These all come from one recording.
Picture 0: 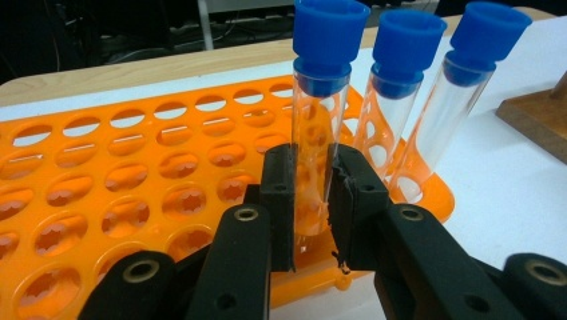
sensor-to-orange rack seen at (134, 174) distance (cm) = 13.3
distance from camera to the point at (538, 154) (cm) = 21.5
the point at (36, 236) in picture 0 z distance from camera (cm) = 10.8
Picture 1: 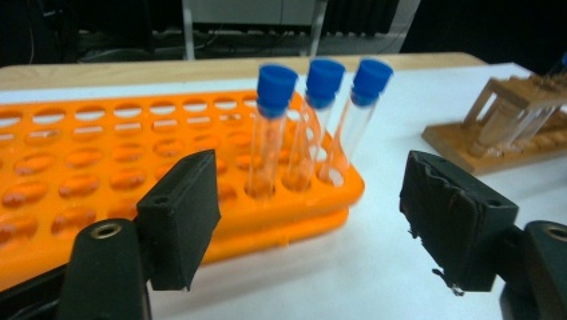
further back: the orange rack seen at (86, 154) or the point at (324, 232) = point at (324, 232)
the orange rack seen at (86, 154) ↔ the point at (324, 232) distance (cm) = 15.8
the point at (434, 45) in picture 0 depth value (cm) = 7.1
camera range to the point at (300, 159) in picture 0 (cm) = 8.0
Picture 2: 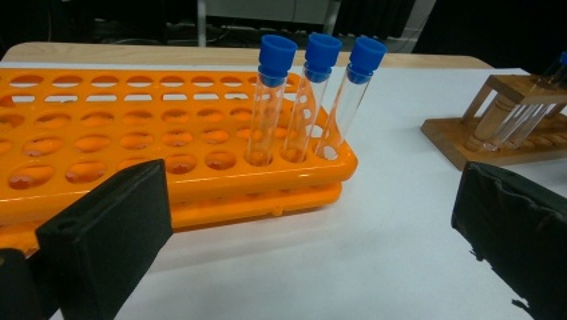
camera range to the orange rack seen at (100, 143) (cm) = 16.6
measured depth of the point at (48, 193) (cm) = 13.4
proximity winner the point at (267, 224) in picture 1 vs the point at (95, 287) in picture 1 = point at (95, 287) in picture 1
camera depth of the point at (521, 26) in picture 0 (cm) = 7.3
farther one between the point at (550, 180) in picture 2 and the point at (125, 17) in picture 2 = point at (125, 17) in picture 2
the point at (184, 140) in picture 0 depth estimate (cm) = 14.7
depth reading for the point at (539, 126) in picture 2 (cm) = 35.3
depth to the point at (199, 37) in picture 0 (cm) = 185.3
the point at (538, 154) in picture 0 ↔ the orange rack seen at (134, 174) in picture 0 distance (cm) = 27.1
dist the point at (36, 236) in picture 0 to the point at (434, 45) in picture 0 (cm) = 14.7
